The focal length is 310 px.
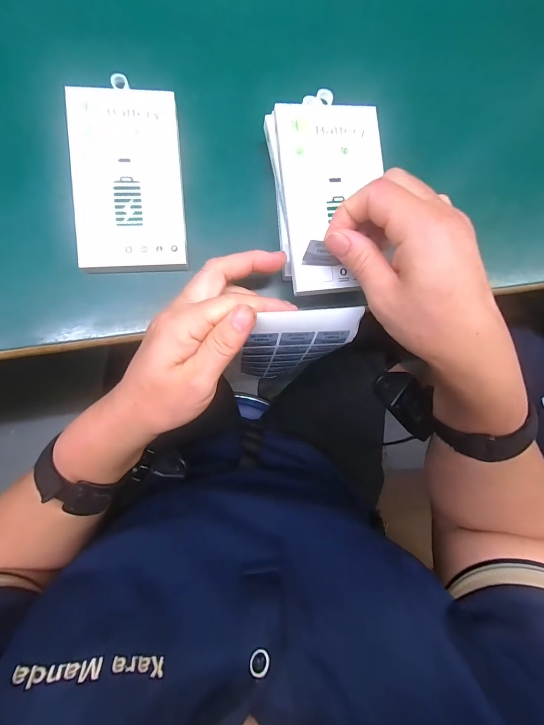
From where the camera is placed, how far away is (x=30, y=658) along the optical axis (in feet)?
0.53

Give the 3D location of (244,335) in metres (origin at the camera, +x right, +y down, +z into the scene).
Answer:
(-0.018, -0.017, 0.198)

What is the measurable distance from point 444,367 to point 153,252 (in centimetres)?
21.8

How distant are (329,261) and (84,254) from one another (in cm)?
18.0

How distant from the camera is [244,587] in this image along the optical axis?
208 millimetres

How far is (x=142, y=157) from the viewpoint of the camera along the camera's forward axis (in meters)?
0.24

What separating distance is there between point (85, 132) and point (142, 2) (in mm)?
148

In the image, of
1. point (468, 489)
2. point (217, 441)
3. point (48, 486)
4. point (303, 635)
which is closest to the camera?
point (303, 635)

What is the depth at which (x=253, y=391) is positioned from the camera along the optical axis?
748 millimetres

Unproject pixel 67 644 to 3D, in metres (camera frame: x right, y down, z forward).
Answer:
(-0.111, 0.153, 0.170)

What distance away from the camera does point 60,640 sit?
6.71 inches

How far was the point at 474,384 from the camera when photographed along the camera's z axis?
0.595 feet

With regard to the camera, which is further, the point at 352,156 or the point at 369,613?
the point at 352,156

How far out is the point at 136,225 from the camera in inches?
9.32

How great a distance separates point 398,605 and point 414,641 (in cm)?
1.8

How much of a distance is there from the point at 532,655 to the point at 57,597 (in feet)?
0.94

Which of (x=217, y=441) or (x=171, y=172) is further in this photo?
(x=217, y=441)

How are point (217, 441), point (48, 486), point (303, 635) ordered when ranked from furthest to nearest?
point (217, 441) > point (48, 486) > point (303, 635)

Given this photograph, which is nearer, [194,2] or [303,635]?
[303,635]

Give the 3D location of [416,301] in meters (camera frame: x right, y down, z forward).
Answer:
(0.080, -0.033, 0.172)

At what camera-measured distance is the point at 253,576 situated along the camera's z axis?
214mm

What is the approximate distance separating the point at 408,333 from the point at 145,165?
0.743 ft

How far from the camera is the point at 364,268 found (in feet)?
0.63
